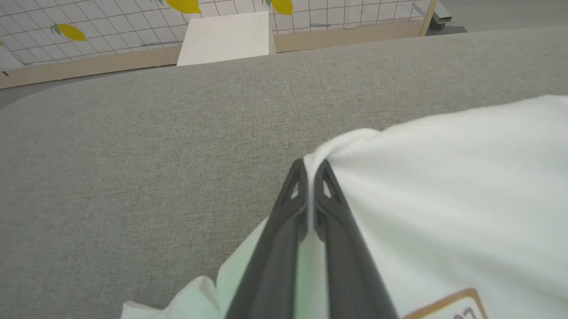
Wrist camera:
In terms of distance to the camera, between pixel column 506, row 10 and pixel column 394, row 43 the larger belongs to pixel column 506, row 10.
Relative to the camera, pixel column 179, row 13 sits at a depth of 66.3 cm.
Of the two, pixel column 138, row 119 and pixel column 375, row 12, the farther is pixel column 375, row 12.
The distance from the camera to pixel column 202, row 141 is 19.5 cm.
